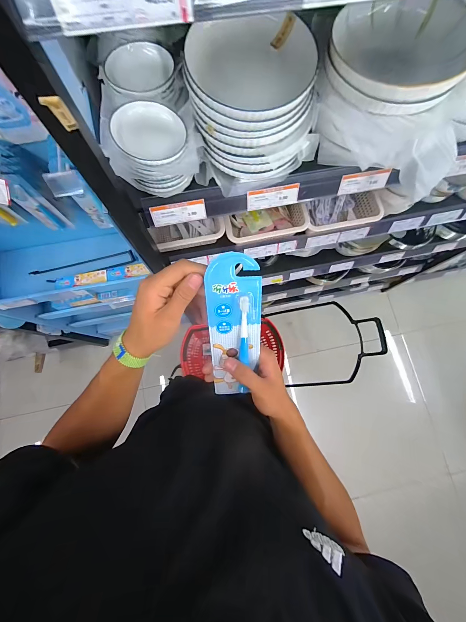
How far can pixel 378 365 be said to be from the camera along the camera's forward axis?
1.84 metres

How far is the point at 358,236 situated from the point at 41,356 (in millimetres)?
1524

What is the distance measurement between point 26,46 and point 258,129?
9.97 inches

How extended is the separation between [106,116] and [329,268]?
82.9 cm

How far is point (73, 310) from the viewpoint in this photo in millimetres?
933

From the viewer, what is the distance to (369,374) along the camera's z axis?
192.5 cm

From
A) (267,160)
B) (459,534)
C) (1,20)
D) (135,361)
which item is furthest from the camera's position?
(459,534)

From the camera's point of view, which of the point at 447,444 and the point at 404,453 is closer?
the point at 447,444

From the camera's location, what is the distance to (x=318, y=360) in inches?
62.23

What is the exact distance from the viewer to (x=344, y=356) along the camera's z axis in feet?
4.84

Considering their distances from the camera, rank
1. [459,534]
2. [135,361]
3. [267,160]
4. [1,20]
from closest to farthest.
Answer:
1. [1,20]
2. [135,361]
3. [267,160]
4. [459,534]

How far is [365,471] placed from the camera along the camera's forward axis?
1.99 meters

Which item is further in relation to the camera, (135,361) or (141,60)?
(141,60)

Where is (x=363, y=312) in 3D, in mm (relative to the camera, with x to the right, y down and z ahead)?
(905, 12, 1769)

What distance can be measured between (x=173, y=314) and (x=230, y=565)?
22.5 cm

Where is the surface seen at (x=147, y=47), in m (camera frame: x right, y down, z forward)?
(-0.134, -0.415, 0.401)

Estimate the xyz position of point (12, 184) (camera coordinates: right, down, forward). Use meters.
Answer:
(-0.427, -0.245, 0.494)

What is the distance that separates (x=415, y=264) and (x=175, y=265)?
4.574ft

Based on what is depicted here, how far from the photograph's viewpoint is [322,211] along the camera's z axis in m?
0.66

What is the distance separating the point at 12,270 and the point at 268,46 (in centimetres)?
91.2

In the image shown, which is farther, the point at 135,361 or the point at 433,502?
the point at 433,502

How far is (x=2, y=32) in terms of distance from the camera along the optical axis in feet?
0.61

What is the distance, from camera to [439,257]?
120.6cm
